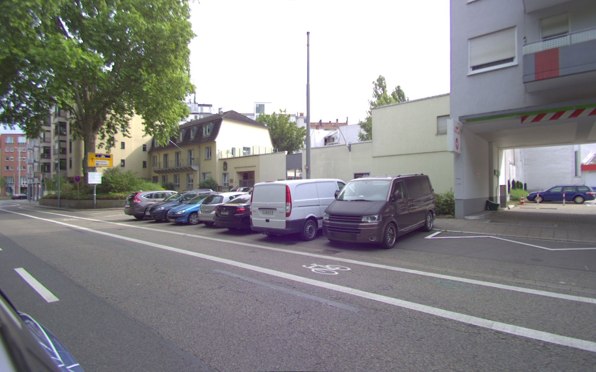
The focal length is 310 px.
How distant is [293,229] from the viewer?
8.95 meters

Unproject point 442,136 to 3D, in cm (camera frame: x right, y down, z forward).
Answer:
(1042, -329, 2160)

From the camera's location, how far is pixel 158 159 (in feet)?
161

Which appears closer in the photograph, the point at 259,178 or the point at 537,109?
the point at 537,109

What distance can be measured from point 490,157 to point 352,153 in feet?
36.8

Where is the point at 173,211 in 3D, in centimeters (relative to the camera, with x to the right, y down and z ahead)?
(-553, 118, 1433)

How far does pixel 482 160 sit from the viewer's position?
49.7ft

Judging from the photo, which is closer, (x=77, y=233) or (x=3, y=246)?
(x=3, y=246)

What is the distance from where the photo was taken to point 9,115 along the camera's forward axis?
36.8m

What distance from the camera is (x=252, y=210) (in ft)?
32.4

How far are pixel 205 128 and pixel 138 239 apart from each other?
33113mm

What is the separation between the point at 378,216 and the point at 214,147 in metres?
34.1

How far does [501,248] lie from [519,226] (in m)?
3.48

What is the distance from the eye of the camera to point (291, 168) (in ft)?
103

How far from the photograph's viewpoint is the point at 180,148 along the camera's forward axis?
4447cm

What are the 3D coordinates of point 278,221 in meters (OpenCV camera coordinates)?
(-0.45, 1.06, 9.10)

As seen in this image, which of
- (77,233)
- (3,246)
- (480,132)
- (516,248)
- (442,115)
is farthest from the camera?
(442,115)

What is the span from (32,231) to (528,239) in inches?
682

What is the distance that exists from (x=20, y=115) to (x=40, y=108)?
17.6 ft

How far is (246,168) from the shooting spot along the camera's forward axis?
36.0 m

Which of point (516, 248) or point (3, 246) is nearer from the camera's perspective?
point (516, 248)

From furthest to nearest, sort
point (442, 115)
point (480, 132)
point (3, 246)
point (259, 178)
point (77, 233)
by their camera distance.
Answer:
point (259, 178) → point (442, 115) → point (480, 132) → point (77, 233) → point (3, 246)

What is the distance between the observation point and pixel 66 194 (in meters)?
33.0
